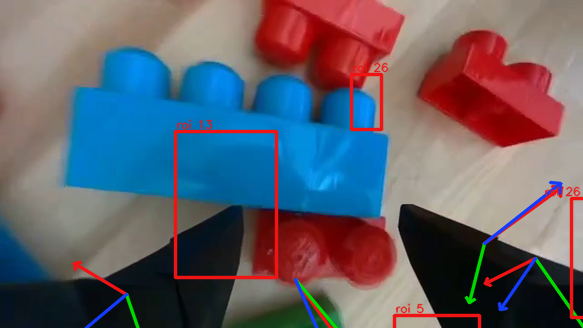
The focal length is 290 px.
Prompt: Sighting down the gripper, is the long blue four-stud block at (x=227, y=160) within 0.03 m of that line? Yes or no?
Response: No

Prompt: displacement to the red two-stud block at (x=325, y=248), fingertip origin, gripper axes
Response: Right: 0.003 m / down: 0.022 m / forward: 0.009 m

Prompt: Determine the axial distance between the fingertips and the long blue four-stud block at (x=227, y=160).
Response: 0.014 m

